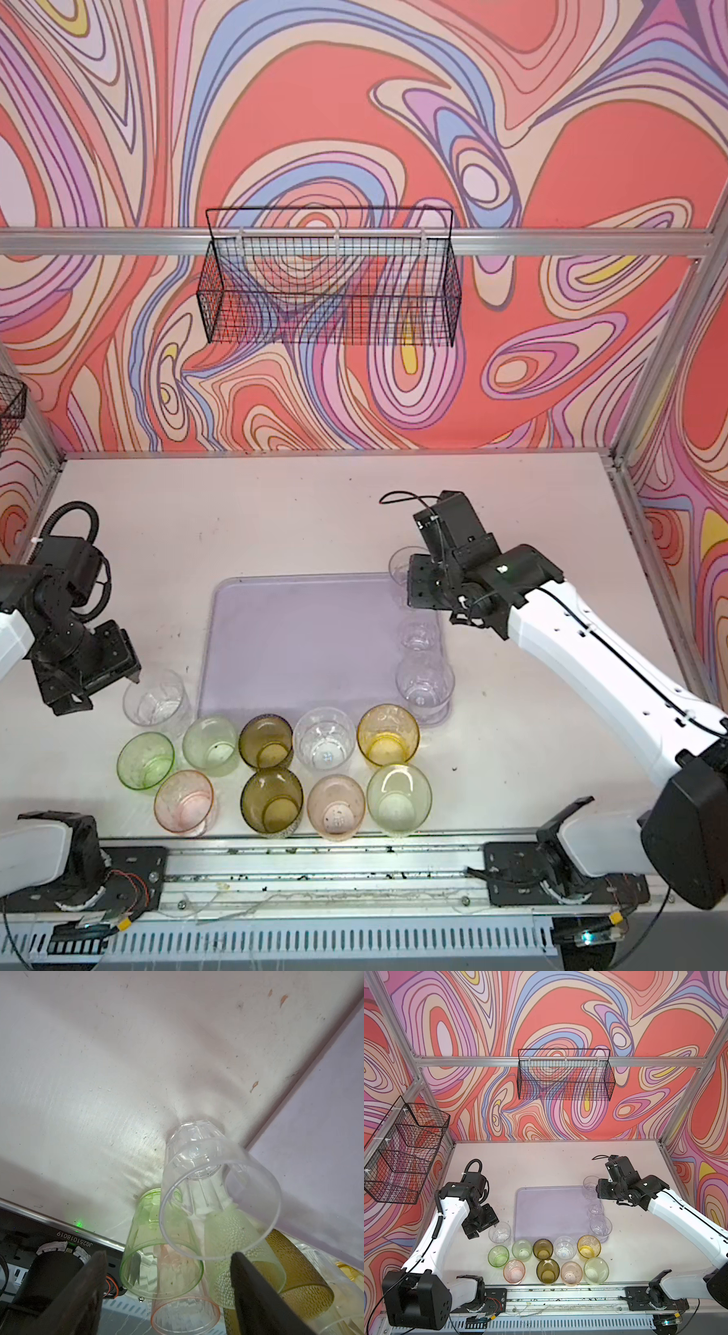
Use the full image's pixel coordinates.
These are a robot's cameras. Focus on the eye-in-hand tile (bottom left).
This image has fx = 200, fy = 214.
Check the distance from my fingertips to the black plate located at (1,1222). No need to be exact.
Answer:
~23 centimetres
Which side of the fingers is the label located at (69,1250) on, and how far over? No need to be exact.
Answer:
12 centimetres to the left
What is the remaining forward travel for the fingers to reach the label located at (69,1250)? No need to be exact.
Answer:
~11 centimetres
